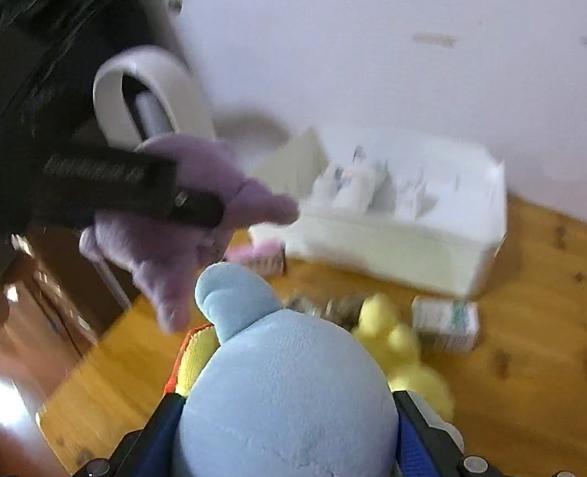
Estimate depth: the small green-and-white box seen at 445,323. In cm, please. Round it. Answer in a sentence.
The small green-and-white box seen at 445,323 appears at a camera distance of 28 cm.

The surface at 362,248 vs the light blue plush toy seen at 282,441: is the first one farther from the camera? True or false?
true

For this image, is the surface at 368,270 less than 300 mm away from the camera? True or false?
false

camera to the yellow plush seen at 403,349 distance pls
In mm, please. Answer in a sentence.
Along the camera's viewing axis, the yellow plush seen at 403,349 is 223 mm out.

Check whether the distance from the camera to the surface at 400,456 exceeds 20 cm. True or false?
false

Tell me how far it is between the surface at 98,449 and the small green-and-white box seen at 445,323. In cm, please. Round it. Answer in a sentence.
A straight line from the surface at 98,449 to the small green-and-white box seen at 445,323 would be 35 cm long.

